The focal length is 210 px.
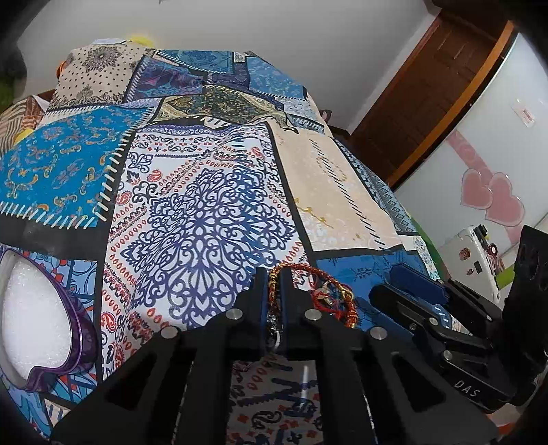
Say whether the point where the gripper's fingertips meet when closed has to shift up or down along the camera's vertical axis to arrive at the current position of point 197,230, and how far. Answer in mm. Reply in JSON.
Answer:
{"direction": "up", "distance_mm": 29}

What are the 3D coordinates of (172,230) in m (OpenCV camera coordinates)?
(-0.071, 0.007, 0.133)

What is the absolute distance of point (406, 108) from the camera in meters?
1.36

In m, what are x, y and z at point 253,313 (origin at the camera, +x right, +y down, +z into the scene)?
(-0.008, 0.037, 0.079)

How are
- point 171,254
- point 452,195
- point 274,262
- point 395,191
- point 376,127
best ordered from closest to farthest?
point 171,254 < point 274,262 < point 452,195 < point 395,191 < point 376,127

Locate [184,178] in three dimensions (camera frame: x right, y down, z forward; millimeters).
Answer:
(-84, -39, 179)

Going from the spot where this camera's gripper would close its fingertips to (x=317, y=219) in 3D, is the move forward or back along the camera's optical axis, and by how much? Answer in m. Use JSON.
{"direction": "forward", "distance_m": 0.047}

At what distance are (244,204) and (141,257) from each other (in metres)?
0.09

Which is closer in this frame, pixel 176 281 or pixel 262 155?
pixel 176 281

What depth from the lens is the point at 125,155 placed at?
0.552 ft

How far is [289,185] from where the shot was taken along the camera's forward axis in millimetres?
194

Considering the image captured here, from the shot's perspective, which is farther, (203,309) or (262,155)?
(262,155)

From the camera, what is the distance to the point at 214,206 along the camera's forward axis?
14.1cm

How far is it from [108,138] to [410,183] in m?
1.33

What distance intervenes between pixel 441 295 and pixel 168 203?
243 millimetres

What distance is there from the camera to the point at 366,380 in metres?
0.05

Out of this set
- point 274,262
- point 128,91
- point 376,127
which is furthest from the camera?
point 376,127

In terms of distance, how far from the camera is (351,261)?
0.535 feet

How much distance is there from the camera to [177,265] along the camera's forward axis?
4.31 inches

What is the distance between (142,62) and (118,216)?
0.46 meters

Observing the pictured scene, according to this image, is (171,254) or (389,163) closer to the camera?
(171,254)

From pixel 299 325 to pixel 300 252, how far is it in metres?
0.08

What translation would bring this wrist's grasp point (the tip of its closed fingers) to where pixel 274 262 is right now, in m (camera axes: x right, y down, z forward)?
(0.000, -0.008, 0.005)

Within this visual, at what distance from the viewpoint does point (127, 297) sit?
0.354ft

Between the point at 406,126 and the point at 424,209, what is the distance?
0.90 metres

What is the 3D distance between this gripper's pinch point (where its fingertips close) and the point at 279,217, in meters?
0.05

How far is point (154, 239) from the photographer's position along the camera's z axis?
139 millimetres
